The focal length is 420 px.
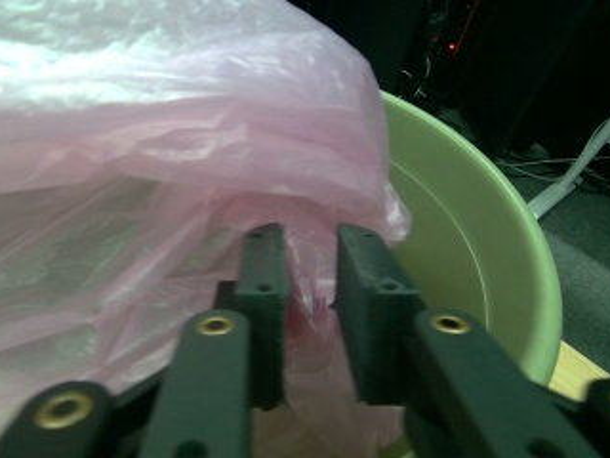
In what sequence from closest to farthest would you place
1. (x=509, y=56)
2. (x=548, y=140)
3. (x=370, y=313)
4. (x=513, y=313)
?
(x=370, y=313) < (x=513, y=313) < (x=509, y=56) < (x=548, y=140)

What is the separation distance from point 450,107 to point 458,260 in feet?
6.633

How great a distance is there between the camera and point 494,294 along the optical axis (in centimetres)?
17.1

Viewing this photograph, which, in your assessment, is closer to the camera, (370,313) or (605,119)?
(370,313)

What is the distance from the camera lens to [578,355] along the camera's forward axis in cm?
37.7

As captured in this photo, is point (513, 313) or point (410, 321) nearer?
point (410, 321)

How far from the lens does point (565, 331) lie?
124.8 centimetres

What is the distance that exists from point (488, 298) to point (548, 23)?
148.5cm

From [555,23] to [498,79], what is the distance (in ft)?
0.941

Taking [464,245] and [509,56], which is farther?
[509,56]

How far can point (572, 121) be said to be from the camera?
1702 mm

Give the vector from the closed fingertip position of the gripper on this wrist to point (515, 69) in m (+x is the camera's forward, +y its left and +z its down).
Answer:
(1.361, -0.722, -0.555)

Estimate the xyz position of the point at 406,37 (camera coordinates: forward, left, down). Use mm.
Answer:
(1446, -348, -659)

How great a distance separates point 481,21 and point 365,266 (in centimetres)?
191.1

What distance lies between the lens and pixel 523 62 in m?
1.430

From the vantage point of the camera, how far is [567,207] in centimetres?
167.3

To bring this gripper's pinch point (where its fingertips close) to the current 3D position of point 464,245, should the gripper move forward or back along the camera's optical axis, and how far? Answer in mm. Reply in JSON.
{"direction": "forward", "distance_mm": 81}

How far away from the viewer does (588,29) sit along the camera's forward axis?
4.156 ft

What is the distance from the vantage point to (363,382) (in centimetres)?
7.6

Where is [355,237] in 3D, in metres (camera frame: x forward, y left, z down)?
(0.092, -0.011, 0.002)

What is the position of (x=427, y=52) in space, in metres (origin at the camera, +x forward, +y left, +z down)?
(1.687, -0.488, -0.705)

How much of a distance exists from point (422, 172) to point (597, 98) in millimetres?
1770

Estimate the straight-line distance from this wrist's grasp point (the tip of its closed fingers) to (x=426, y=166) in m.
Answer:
0.122

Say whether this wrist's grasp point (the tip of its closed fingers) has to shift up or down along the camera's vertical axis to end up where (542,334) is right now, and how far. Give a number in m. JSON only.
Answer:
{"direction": "down", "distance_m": 0.027}

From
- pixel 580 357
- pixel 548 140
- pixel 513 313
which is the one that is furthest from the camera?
pixel 548 140

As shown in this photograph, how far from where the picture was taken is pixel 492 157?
159.6 cm
